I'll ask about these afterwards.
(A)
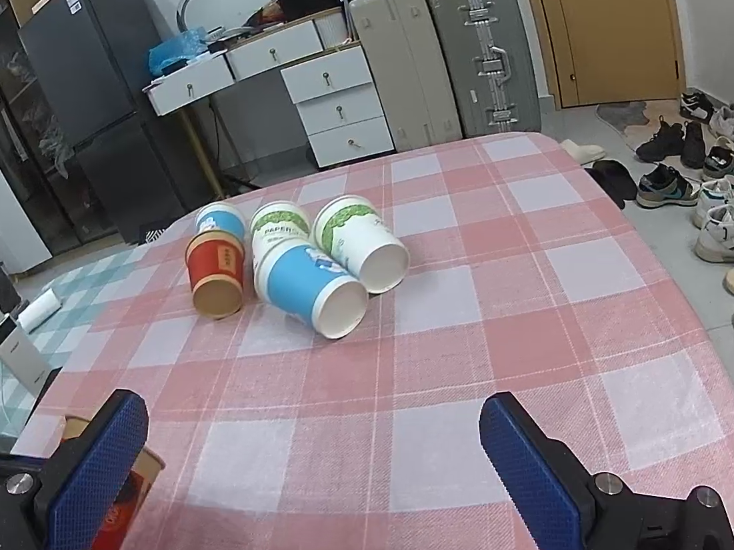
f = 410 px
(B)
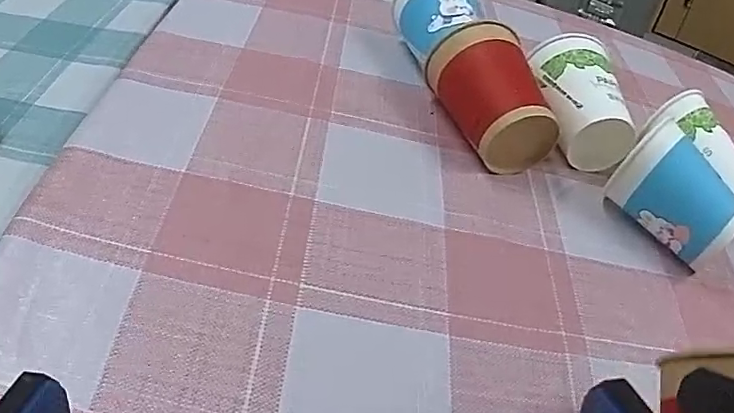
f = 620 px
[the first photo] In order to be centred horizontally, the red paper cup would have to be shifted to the right.
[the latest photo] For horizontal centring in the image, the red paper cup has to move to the left.
